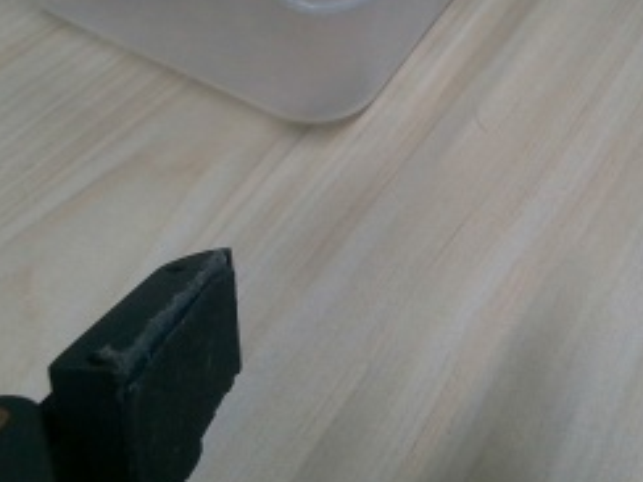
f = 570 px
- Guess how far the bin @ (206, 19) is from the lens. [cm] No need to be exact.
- Around 15 cm
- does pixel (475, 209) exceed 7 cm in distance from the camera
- Yes
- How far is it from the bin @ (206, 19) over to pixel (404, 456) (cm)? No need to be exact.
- Around 12 cm
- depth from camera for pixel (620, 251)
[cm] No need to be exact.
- Around 15 cm
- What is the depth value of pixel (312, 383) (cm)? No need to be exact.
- Around 14 cm
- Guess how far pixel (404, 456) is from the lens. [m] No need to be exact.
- Around 0.13 m
